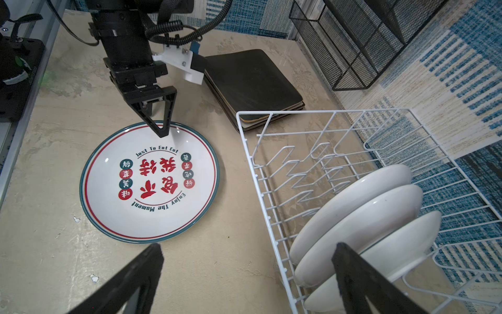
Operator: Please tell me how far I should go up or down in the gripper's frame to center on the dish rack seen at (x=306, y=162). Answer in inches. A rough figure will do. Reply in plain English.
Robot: The up/down offset of the dish rack seen at (x=306, y=162) from the tool axis, in the gripper's frame, is 4 inches down.
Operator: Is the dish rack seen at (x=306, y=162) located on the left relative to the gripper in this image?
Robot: no
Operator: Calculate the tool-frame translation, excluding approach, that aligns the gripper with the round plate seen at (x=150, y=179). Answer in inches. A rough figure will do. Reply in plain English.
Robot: In the tool frame, pointing the fingers straight at the round plate seen at (x=150, y=179) calls for a shift of 6 inches left and 3 inches down.
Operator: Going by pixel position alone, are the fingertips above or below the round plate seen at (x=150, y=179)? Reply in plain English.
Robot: In the photo, the fingertips are below the round plate seen at (x=150, y=179).
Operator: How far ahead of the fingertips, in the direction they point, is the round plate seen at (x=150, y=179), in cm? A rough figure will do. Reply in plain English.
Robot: Measured along the approach axis, the fingertips are short of the round plate seen at (x=150, y=179) by 19 centimeters.
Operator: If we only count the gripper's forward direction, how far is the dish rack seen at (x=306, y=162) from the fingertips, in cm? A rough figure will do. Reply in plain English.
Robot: The axial distance from the jaws to the dish rack seen at (x=306, y=162) is 29 centimeters.
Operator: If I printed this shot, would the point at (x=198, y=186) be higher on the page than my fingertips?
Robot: Yes.
